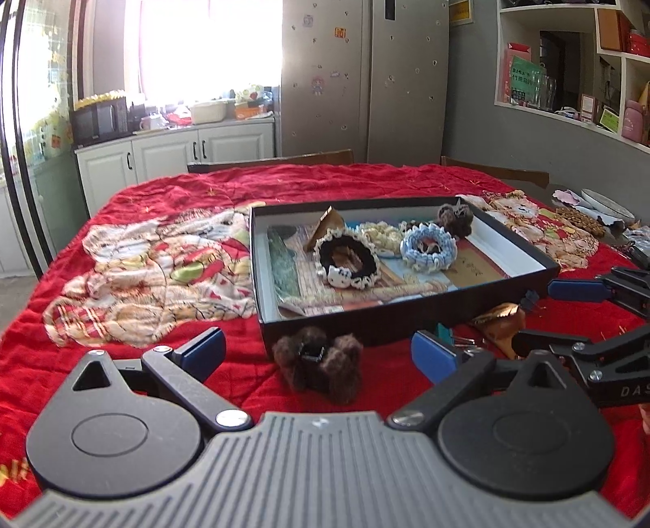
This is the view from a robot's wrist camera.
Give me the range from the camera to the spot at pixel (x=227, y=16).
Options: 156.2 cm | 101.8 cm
156.2 cm

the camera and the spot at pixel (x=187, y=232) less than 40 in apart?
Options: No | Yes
Yes

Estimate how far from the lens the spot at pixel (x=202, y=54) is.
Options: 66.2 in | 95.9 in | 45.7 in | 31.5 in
66.2 in

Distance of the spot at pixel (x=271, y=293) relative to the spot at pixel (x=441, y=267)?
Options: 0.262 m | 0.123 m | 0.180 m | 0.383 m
0.180 m

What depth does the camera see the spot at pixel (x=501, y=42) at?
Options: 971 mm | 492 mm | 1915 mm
971 mm

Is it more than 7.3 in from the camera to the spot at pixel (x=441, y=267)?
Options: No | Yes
Yes

